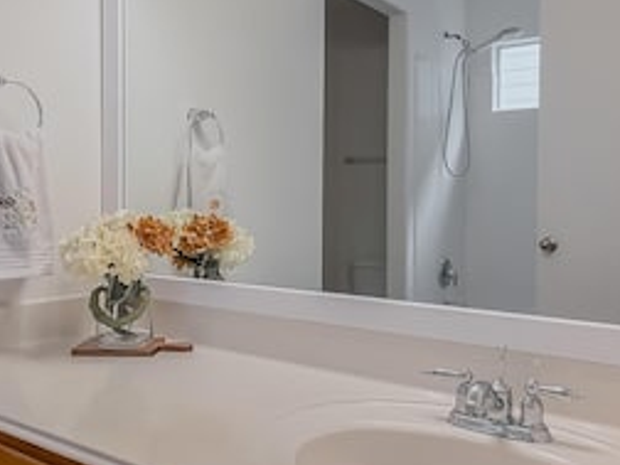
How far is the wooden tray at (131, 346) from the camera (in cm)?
151.8
